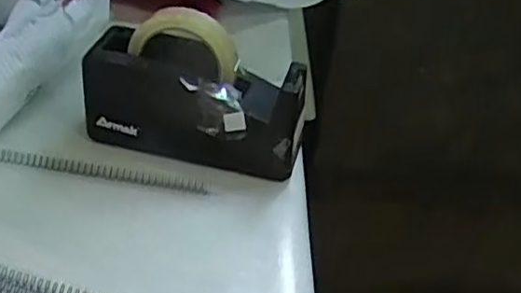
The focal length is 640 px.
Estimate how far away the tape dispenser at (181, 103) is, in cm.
59.2
